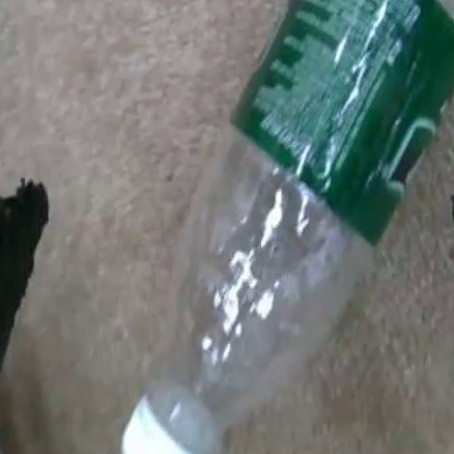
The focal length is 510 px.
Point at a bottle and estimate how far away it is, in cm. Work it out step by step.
Pixel: (393, 4)
Edge pixels: (227, 137), (389, 218)
Apparent size = sqrt((389 - 227)^2 + (218 - 137)^2) = 181 px
True size: about 5.6 cm
Depth = focal length * true size / apparent size = 510 * 5.6 / 181 = 15.8 cm
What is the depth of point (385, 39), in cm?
14.9
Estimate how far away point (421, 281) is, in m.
0.20
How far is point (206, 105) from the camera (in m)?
0.22
